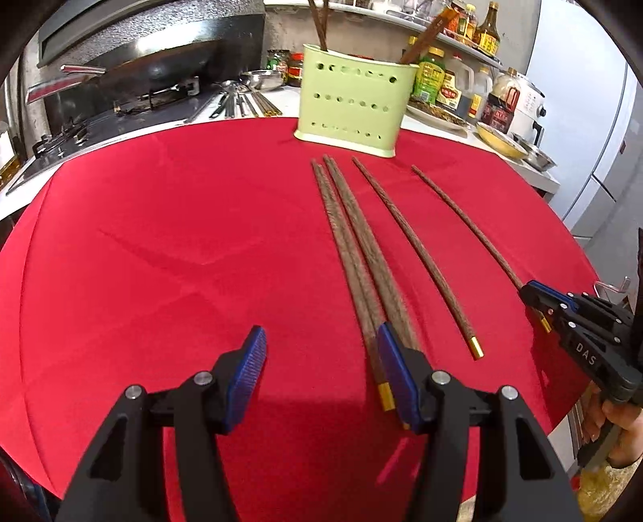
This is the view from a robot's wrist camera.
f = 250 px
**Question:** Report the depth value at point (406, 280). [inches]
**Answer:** 6.8

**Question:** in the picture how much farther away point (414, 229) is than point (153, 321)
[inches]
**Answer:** 3.2

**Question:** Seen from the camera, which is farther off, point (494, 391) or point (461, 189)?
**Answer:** point (461, 189)

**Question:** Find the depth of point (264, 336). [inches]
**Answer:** 4.7

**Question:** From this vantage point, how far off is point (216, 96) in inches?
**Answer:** 18.6

